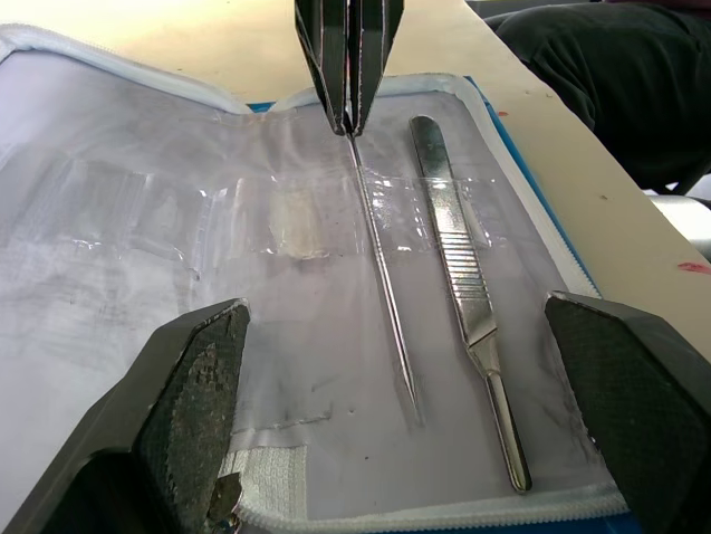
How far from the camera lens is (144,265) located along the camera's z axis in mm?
112

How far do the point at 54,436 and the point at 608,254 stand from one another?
13.6 centimetres

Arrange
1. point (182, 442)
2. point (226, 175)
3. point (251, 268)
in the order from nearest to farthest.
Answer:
point (182, 442) → point (251, 268) → point (226, 175)

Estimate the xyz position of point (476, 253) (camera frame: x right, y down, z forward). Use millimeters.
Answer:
(31, -4, 113)

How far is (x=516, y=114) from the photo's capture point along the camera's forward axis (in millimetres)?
172

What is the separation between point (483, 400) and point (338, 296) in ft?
0.132

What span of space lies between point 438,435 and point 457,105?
0.131 metres

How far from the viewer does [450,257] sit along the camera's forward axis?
113 mm

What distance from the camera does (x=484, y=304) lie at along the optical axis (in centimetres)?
10.2

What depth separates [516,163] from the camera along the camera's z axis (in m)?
0.144

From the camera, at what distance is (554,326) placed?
3.74 inches

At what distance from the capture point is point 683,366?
6.2 cm

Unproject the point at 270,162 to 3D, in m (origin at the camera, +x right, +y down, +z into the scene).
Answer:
(-0.028, -0.035, 0.146)

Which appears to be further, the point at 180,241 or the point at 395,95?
the point at 395,95

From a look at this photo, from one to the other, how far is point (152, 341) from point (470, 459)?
5.9 centimetres

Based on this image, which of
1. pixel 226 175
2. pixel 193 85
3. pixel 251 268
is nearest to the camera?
pixel 251 268

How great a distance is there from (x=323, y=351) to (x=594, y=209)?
0.308ft

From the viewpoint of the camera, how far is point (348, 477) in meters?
0.078

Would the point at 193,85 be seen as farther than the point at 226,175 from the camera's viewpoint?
Yes

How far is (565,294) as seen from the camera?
0.094 meters

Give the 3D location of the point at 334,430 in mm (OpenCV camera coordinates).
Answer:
(-4, 31, 84)

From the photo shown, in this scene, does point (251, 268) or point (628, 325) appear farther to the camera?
point (251, 268)

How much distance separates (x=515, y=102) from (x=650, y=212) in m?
0.075
